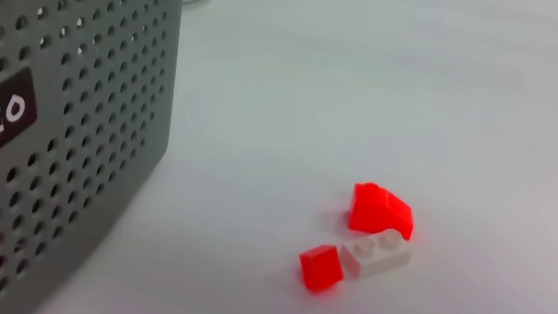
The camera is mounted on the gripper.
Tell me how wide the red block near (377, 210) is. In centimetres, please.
2.2 cm
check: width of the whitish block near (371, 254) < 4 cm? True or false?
True
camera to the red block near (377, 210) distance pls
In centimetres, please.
31.3 cm
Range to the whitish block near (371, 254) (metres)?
0.289 m
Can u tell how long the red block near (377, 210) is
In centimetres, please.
3.1 cm
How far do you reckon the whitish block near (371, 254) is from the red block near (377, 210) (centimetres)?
3.0 cm
